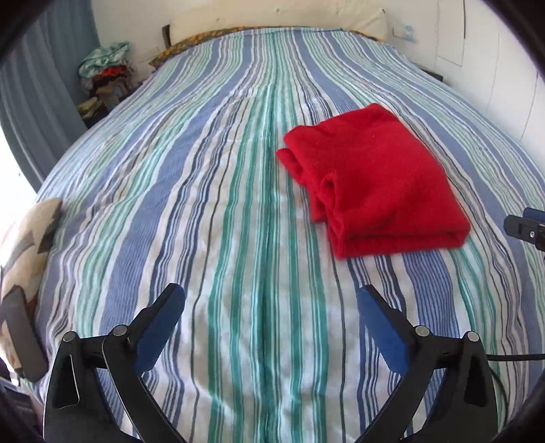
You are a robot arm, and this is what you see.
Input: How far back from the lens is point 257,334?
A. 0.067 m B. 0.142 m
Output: B
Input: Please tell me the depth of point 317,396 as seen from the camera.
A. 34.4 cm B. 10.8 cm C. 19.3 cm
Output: B
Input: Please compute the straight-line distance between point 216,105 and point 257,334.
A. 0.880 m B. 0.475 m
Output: B
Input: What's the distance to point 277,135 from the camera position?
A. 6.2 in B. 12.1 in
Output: B
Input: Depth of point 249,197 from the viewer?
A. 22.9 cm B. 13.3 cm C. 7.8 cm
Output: A
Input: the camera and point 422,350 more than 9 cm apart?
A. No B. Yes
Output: A
